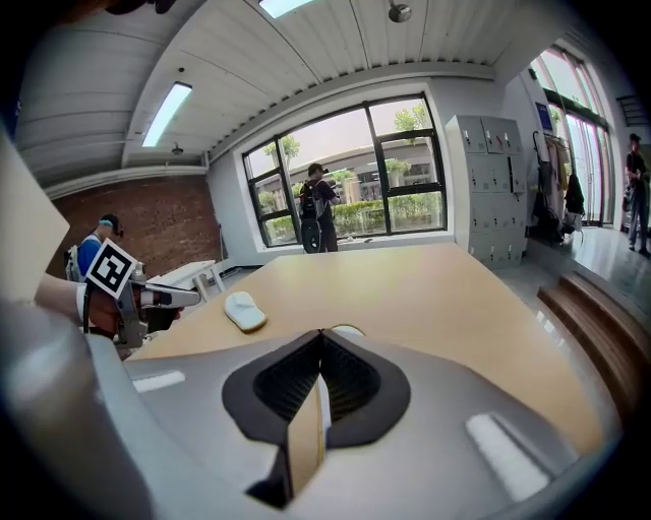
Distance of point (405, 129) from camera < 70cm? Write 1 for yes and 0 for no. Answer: 0
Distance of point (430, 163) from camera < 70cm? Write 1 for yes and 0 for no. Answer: 0
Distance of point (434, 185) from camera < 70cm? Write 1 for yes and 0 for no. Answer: 0
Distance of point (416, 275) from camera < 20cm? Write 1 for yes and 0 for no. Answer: 0
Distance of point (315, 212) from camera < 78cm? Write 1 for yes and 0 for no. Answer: 0
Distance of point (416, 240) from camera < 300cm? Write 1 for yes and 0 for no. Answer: 1
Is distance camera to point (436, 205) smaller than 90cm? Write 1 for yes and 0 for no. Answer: 0
